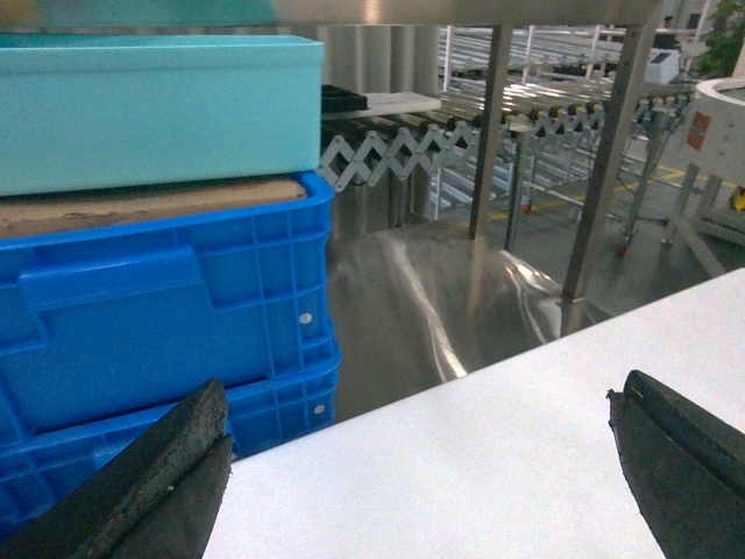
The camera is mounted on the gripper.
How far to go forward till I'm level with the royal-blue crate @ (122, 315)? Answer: Around 8.1 in.
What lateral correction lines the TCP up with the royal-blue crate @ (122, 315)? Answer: Left 7.6 in.
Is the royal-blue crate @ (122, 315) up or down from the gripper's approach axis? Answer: Down.
